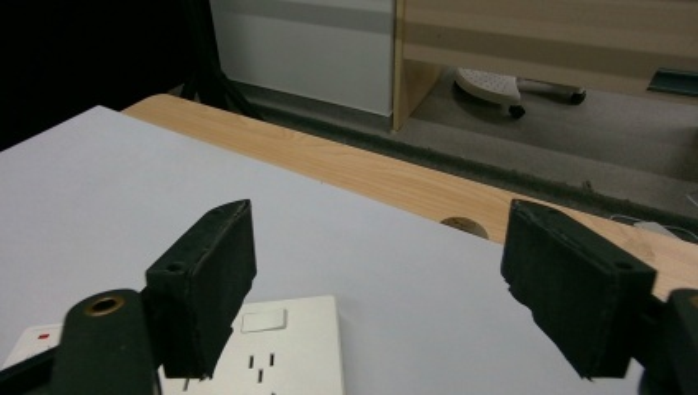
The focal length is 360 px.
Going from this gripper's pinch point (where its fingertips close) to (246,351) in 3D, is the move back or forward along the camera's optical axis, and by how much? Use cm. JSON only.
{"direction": "forward", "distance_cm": 11.1}

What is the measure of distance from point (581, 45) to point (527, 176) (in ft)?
1.52

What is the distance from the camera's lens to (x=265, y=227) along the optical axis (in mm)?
336

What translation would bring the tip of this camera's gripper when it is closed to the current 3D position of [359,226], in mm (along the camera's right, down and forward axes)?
(2, 20, 219)

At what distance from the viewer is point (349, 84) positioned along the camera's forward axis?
1.53 metres

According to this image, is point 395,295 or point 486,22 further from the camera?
point 486,22

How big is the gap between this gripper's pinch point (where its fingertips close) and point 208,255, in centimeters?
5.5

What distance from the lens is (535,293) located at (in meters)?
0.08

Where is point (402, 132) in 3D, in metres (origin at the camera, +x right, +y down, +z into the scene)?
(0.241, -0.288, 1.596)

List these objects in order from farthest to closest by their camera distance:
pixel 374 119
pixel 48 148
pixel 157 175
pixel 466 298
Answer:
pixel 374 119 > pixel 48 148 > pixel 157 175 > pixel 466 298

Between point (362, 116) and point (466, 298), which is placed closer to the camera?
point (466, 298)

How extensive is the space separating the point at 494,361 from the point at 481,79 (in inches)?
66.64

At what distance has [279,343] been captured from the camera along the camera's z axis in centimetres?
22.6

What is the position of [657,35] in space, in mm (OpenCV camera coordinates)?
(873, -457, 1005)

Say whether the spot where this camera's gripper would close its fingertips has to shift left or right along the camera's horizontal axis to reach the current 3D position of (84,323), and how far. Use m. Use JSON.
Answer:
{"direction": "left", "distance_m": 0.052}

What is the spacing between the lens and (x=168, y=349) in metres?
0.07

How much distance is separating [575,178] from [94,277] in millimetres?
1472

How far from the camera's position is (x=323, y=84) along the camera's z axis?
1594mm

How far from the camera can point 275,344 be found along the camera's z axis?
226 mm

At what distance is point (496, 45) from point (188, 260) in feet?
4.54

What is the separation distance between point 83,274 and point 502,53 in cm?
132.1

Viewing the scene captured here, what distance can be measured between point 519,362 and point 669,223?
1297mm

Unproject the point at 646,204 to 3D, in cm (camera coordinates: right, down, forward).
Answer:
(101.2, 2.7, 120.6)

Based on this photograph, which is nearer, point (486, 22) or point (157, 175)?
point (157, 175)

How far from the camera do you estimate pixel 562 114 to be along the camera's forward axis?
5.412 ft

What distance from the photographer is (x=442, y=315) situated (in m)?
0.26

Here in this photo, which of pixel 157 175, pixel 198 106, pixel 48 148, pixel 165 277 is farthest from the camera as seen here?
pixel 198 106
